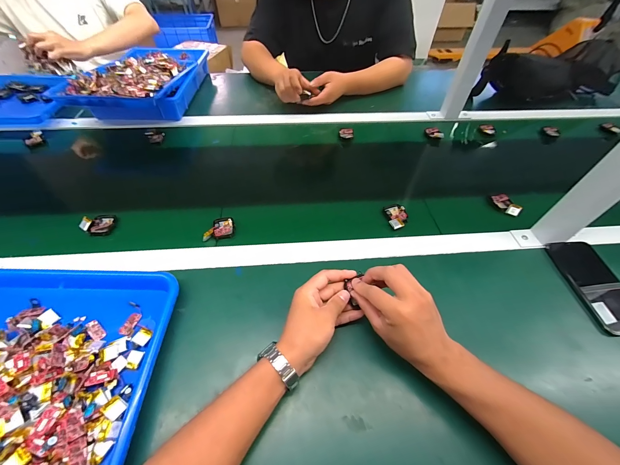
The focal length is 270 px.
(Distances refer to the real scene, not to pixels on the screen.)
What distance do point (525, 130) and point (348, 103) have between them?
504 mm

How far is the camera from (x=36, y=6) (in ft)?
2.747

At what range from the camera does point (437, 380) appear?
1.025ft

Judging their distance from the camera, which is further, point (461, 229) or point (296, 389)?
point (461, 229)

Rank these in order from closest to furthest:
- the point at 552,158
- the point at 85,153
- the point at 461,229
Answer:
the point at 461,229 → the point at 552,158 → the point at 85,153

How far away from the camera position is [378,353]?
1.193ft

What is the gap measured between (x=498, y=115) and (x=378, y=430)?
0.916 metres

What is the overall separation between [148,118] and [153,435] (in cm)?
69.6

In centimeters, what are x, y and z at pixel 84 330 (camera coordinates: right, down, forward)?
(-29.6, 12.9, 35.9)

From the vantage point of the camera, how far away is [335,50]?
3.251ft

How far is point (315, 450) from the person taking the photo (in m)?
0.310

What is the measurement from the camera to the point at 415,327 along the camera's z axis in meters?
0.304

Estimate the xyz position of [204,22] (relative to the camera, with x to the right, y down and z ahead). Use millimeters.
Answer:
(-858, -1709, 2230)

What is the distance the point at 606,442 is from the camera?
26.8 centimetres

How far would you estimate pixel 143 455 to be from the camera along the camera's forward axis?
11.57 inches

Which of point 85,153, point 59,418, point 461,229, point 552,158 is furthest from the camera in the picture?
point 85,153

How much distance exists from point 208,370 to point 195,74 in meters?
0.780

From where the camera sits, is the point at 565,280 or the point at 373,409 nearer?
the point at 373,409

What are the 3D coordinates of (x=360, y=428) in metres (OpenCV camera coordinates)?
(0.059, 0.230, 0.321)

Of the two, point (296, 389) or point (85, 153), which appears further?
point (85, 153)

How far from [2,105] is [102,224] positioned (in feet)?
1.771

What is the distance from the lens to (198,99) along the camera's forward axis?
0.820 meters

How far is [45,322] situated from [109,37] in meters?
0.832
